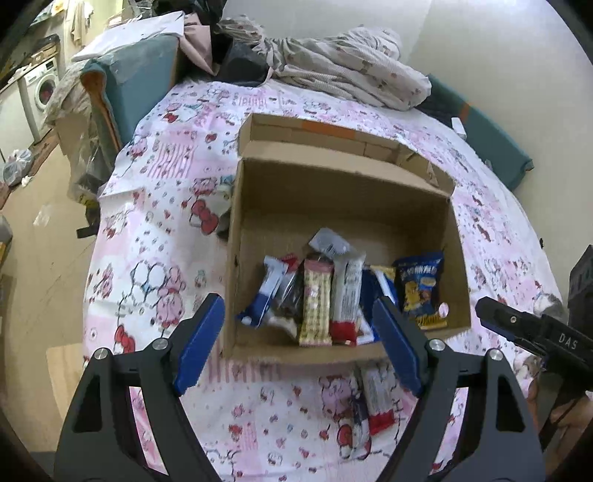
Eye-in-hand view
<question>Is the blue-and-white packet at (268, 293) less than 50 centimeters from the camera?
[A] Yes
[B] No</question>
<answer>A</answer>
